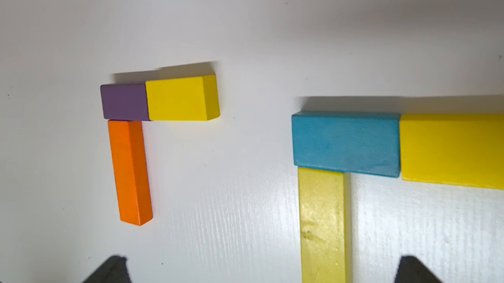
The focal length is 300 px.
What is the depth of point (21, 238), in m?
0.410
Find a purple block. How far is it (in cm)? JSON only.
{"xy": [125, 102], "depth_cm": 25.3}
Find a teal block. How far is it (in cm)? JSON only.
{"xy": [340, 142], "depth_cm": 16.7}
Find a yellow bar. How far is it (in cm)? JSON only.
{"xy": [324, 209], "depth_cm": 18.0}
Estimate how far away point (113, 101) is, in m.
0.261
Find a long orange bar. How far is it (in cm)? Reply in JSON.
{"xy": [125, 130], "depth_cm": 25.9}
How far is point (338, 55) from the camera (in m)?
0.174
